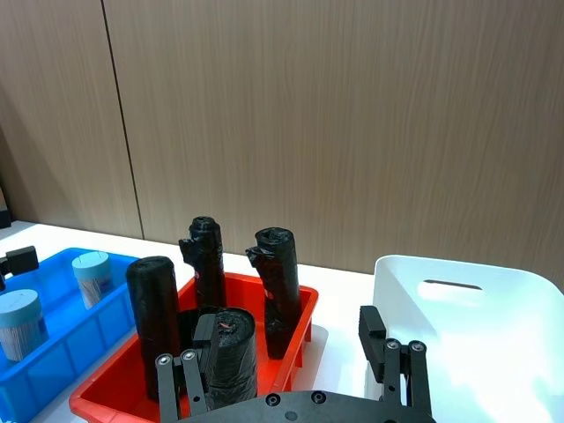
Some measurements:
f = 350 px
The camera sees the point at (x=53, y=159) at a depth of 75.1 centimeters.
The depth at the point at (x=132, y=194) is 72.1 centimeters.
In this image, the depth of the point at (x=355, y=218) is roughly 59.5 centimeters.
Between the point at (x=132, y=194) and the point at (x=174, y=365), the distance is 65.1 centimeters.
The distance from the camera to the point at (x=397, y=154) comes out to 53.7 centimeters.
